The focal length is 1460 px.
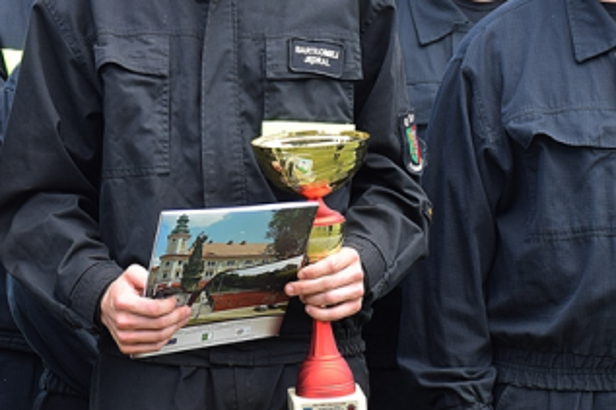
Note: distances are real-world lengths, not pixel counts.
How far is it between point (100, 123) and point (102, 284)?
1.46ft

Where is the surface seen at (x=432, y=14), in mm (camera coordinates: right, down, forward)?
(391, -604, 4704)

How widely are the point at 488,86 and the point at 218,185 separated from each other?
3.04ft

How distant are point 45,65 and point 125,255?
1.64 ft

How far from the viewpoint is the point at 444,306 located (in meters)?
3.84

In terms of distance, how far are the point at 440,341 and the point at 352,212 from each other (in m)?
0.49

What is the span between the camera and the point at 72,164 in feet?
11.2

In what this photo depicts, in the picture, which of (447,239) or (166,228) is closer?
(166,228)

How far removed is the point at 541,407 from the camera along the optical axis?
12.4 ft

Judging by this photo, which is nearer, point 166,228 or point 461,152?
point 166,228

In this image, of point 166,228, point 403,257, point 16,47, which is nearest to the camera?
point 166,228

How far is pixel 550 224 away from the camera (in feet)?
12.5

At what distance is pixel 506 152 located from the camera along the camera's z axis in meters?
3.87

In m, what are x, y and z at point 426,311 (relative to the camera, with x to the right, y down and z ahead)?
(0.31, 0.28, 3.88)

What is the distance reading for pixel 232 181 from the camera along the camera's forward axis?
3.36 m

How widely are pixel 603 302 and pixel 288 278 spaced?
0.89 metres

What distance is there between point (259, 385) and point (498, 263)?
2.80 ft

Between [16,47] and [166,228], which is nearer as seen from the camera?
[166,228]

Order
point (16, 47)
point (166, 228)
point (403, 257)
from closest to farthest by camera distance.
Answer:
point (166, 228) < point (403, 257) < point (16, 47)

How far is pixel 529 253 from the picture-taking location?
3813 millimetres

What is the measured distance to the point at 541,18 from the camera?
4007mm

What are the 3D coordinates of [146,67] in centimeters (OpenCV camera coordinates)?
(-37, -32, 336)

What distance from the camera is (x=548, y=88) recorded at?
3.87 m
